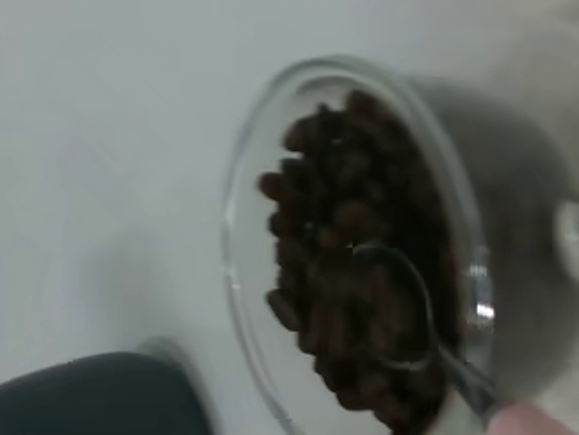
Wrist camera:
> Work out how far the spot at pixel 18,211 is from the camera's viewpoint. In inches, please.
23.0 inches
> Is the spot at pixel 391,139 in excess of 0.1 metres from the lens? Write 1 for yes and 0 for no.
1
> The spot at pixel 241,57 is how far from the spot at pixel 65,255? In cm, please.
19.6 centimetres
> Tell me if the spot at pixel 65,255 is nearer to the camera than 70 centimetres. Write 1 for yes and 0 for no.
1
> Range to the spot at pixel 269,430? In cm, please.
39.9 centimetres
